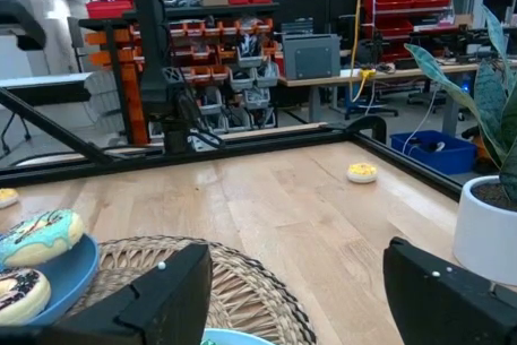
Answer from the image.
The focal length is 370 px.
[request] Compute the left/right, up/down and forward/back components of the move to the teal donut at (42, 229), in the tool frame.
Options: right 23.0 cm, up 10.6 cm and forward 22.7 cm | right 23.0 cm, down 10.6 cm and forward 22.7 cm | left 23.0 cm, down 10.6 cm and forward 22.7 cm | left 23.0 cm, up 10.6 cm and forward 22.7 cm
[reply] left 23.0 cm, down 10.6 cm and forward 22.7 cm
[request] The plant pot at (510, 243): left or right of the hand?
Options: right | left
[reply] right
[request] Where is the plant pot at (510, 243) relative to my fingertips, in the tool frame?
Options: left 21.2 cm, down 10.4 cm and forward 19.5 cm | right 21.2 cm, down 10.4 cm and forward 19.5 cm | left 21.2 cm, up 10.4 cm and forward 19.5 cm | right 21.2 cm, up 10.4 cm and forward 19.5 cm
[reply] right 21.2 cm, down 10.4 cm and forward 19.5 cm
